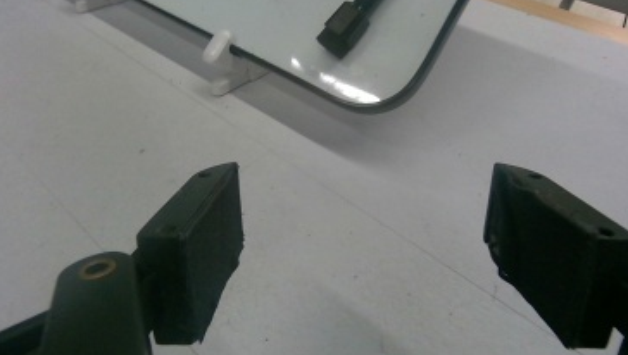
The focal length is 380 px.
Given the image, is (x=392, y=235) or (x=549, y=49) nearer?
(x=392, y=235)

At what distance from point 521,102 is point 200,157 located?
0.707ft

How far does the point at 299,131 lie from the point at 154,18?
185 millimetres

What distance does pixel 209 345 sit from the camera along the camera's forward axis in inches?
5.64

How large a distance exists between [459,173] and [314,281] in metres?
0.10

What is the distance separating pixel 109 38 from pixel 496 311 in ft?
1.03

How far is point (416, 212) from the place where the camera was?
0.19 meters

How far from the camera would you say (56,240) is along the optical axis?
0.17 metres

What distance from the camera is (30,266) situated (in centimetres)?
16.5

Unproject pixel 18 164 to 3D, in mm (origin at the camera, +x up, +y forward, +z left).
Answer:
(7, 202, 155)

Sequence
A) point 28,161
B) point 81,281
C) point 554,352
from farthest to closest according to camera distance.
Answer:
point 28,161, point 554,352, point 81,281

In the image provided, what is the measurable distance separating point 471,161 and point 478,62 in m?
0.12

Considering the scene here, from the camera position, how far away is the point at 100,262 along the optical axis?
0.07 m

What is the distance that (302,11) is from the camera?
0.21 metres

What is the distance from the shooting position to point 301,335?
14.7 cm

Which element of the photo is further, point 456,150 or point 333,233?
point 456,150

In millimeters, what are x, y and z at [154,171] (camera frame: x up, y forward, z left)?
(3, 201, 84)

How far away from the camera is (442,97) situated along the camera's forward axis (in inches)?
9.93

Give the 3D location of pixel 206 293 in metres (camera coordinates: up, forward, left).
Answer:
(-0.023, 0.076, 0.021)

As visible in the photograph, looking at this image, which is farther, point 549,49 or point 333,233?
point 549,49

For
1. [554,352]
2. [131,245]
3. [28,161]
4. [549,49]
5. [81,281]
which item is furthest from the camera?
[549,49]

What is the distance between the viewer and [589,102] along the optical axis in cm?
25.6

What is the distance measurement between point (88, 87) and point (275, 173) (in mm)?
145
